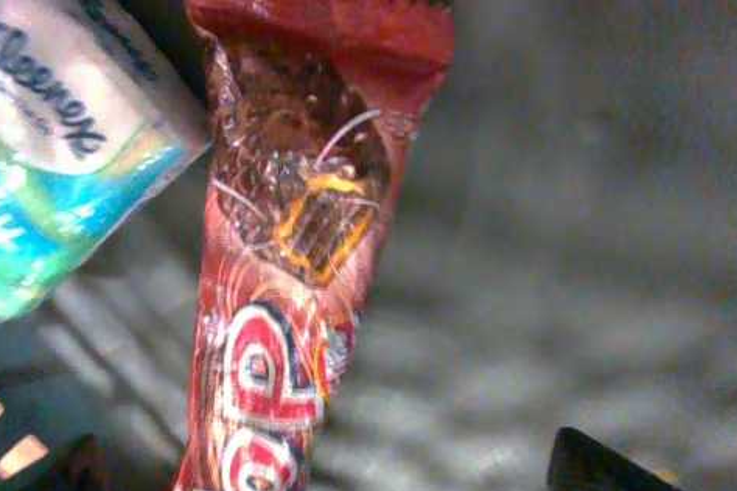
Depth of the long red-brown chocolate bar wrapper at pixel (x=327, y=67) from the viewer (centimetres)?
approximately 9.4 cm
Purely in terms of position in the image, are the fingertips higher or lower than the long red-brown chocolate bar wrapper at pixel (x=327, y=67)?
lower
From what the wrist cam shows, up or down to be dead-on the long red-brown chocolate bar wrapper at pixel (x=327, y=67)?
up
